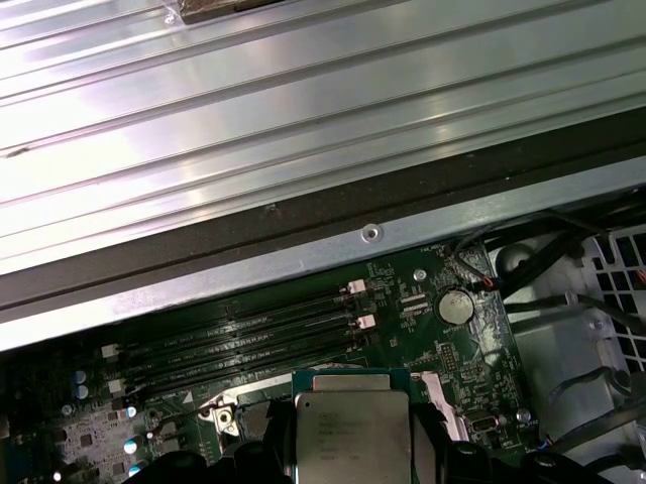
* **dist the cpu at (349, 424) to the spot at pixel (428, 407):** 3.0 cm.
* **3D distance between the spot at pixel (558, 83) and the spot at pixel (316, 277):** 21.9 cm.
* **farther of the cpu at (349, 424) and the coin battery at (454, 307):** The coin battery.
